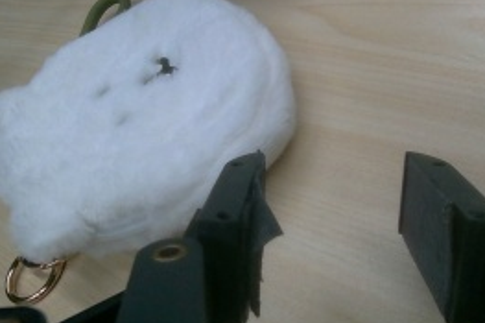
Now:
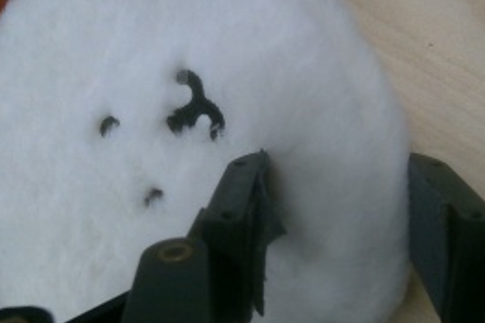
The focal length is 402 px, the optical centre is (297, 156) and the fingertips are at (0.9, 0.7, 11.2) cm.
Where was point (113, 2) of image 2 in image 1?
[124, 37]
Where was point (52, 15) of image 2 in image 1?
[86, 46]
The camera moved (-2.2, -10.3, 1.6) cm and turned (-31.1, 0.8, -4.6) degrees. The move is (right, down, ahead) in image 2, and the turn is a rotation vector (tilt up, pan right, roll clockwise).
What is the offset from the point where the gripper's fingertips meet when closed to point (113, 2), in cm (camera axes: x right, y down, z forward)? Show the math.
Same point in image 1: (124, 37)
Lens distortion: small
Corrected for the turn = (124, 37) rotated by (31.1, -0.8, 4.6) degrees = (65, -311)
Shift in y = -311 - 2 = -313 px
Pixels from centre = -311 - 156 = -467 px
Depth = (focal length * move down - pixels from centre * move ahead) / shift = (402 * (-10.3) - (-467) * 1.6) / (-313) = (-4140.6 - (-747.2)) / (-313) = -3393.4 / (-313) = 10.8 cm
Right of the camera = (x - centre x) * depth / focal length = (113 - 297) * 10.8 / 402 = -4.9 cm
Down from the camera = (y - centre y) * depth / focal length = (2 - 156) * 10.8 / 402 = -4.1 cm
From the fingertips = (right, down, depth) - fingertips = (-4.9, -4.1, 10.8) - (0.9, 0.7, 11.2) = (-5.8, -4.8, -0.4) cm
Between the fingers? no
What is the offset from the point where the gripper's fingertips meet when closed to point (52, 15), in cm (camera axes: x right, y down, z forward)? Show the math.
Same point in image 1: (86, 46)
Lens distortion: small
Corrected for the turn = (86, 46) rotated by (31.1, -0.8, 4.6) degrees = (13, -298)
Shift in y = -298 - 15 = -313 px
Pixels from centre = -298 - 156 = -454 px
Depth = (focal length * move down - pixels from centre * move ahead) / shift = (402 * (-10.3) - (-454) * 1.6) / (-313) = (-4140.6 - (-726.4)) / (-313) = -3414.2 / (-313) = 10.9 cm
Right of the camera = (x - centre x) * depth / focal length = (52 - 297) * 10.9 / 402 = -6.6 cm
Down from the camera = (y - centre y) * depth / focal length = (15 - 156) * 10.9 / 402 = -3.8 cm
From the fingertips = (right, down, depth) - fingertips = (-6.6, -3.8, 10.9) - (0.9, 0.7, 11.2) = (-7.5, -4.5, -0.3) cm
Between the fingers? no
